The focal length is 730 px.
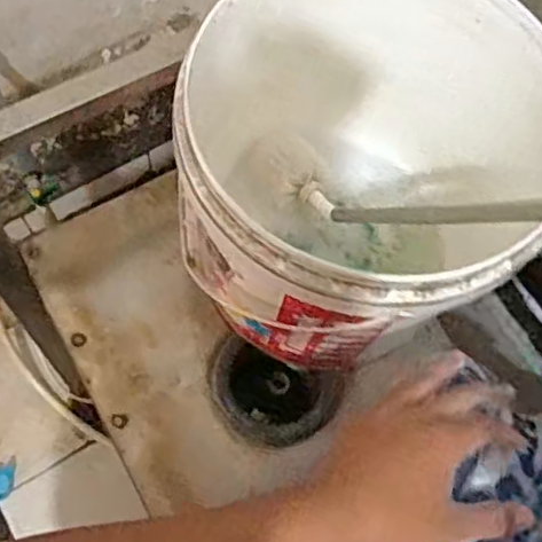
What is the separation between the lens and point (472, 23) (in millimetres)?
640

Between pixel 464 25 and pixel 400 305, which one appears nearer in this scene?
pixel 400 305

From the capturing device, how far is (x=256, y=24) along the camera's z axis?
62.4 centimetres

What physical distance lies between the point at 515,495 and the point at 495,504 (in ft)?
0.087

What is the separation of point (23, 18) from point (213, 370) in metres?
0.646

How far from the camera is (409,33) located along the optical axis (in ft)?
2.199

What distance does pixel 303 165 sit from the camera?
30.24 inches

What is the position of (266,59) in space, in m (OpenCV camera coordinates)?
(-0.004, -0.198, 0.671)

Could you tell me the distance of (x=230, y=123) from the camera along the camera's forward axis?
0.694m

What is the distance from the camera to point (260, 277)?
1.970 feet

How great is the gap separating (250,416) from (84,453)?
71.3 cm

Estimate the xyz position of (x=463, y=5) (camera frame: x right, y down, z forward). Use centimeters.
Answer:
(16.6, -23.1, 63.0)

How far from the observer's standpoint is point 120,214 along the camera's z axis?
0.798 metres

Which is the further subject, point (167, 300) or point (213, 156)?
point (167, 300)

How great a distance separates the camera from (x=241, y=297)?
0.663 meters

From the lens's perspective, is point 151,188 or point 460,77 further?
point 151,188

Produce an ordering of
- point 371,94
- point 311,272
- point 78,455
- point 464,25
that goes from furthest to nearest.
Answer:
point 78,455 > point 371,94 > point 464,25 > point 311,272

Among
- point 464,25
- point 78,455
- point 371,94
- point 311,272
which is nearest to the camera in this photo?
point 311,272

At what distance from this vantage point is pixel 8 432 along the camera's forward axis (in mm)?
1353

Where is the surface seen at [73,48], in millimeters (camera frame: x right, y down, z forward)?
(-321, -362, 1151)

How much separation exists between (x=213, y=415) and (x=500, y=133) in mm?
404

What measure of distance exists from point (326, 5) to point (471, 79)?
0.160 metres

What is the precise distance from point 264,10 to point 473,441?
384 mm
